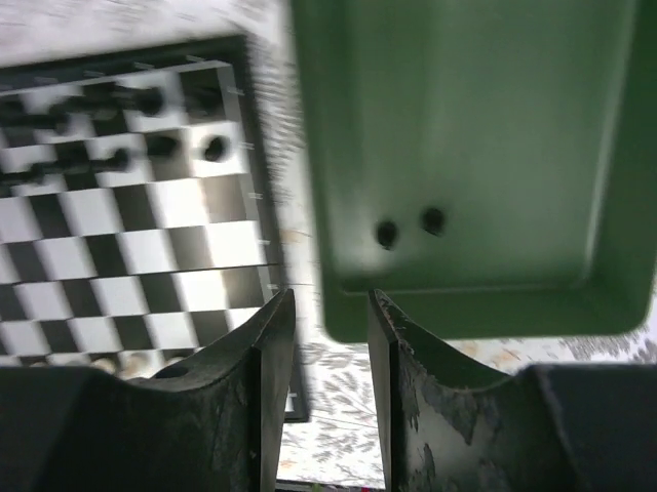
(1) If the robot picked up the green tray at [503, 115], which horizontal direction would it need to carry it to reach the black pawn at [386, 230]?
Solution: Left
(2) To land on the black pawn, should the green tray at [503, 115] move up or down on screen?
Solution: Down
